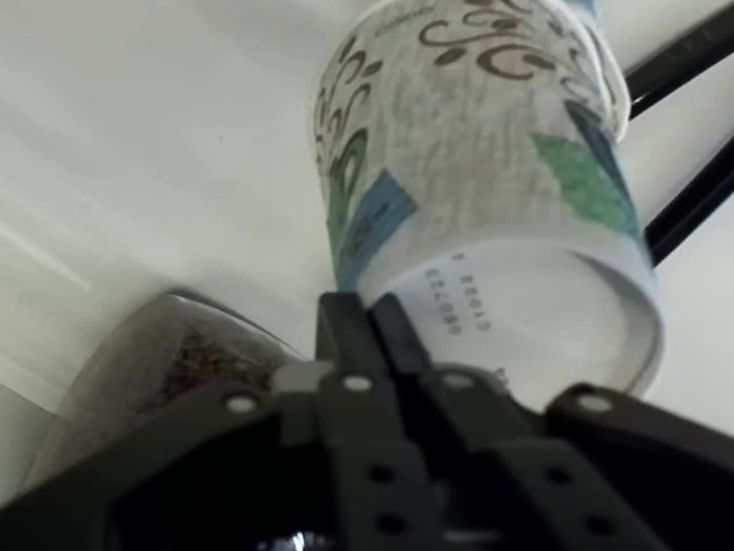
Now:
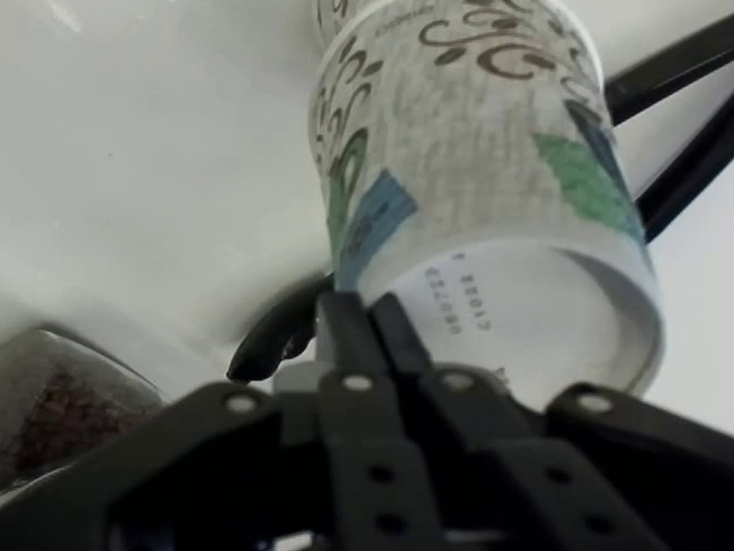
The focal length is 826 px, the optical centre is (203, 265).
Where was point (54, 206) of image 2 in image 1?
[176, 185]
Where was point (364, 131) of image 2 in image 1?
moved
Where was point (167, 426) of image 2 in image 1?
on the gripper
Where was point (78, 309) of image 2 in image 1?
[204, 273]
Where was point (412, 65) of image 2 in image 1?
moved
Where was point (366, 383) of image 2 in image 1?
on the gripper
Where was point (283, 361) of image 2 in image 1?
hidden
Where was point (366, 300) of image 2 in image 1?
on the gripper
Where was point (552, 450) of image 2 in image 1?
on the gripper
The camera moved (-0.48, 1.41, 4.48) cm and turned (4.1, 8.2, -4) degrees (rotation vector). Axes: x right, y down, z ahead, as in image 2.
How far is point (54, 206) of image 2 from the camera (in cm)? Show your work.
Match in image 1: (176, 185)
Lens distortion: small
Corrected for the turn = (176, 185) rotated by (-4.1, -8.2, 4) degrees = (60, 238)
Disparity in y = 238 − 206 = 32 px
Pixels from centre = 238 − 265 = -27 px
Depth = (focal length × move down − pixels from centre × move ahead) / disparity = (826 × 1.41 − (-27) × 4.48) / 32 = (1164.66 − (-120.96)) / 32 = 1285.62 / 32 = 40.2 cm
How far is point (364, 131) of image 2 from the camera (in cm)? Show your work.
Match in image 1: it moved, so can't triangulate
Depth by eye ≈ 18.9 cm
